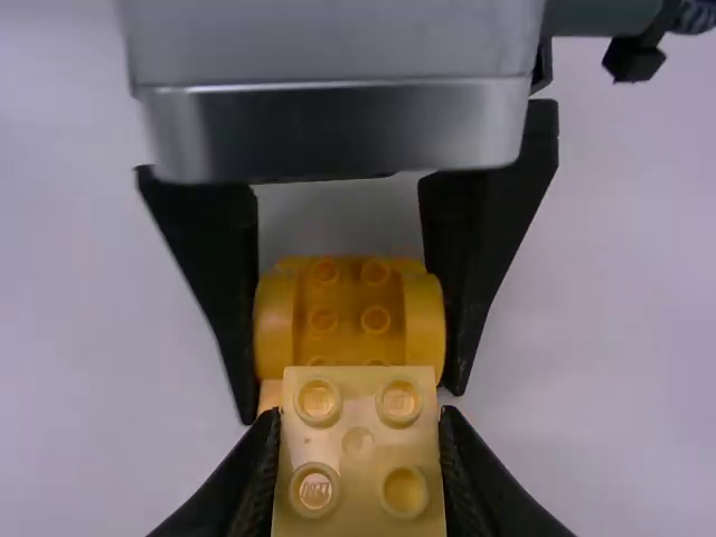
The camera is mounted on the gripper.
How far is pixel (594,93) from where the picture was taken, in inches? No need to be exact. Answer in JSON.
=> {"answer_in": 9}
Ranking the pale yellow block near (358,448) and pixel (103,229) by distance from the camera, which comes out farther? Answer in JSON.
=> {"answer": "pixel (103,229)"}
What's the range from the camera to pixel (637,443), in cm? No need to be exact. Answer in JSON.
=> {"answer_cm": 15}
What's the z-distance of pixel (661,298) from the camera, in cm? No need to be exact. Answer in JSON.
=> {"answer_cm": 17}
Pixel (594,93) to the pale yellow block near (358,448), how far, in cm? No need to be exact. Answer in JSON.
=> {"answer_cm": 23}
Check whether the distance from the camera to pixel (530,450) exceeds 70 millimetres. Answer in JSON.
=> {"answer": true}
